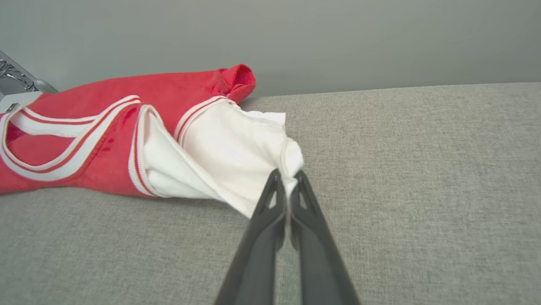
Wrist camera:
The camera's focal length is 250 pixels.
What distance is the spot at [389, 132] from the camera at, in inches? around 7.8 inches
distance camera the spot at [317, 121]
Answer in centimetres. around 22.0 centimetres
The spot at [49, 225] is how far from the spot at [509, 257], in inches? around 13.0 inches
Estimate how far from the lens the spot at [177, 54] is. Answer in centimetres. around 45.8 centimetres
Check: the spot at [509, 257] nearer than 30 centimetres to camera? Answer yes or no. yes
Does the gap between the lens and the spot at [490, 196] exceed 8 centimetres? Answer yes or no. yes
